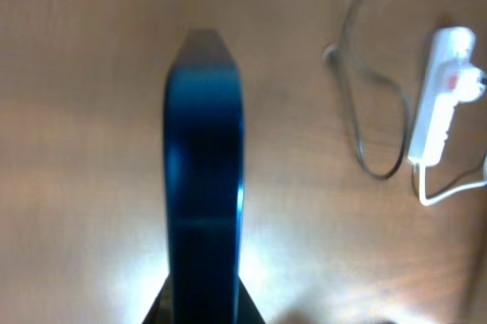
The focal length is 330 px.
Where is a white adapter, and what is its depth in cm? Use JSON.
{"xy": [453, 85], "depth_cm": 46.3}
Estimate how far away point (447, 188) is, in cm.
62.1
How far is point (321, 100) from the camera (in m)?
0.397
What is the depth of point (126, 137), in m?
0.286
